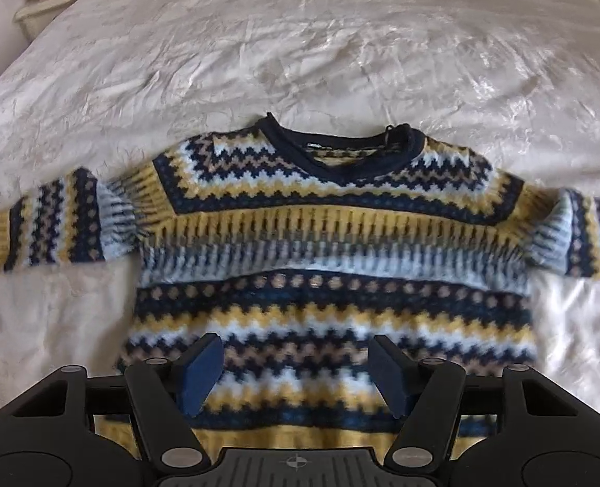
Could you figure out which of the spot at x=375, y=203 and the spot at x=301, y=387 is farther away?
The spot at x=375, y=203

Farther one, the spot at x=409, y=240 or the spot at x=201, y=131?
The spot at x=201, y=131

Which object lies further away from the lens, the spot at x=217, y=210 or the spot at x=269, y=386?
The spot at x=217, y=210

Give the depth of the spot at x=37, y=96 relative to the camera.
56.6 cm

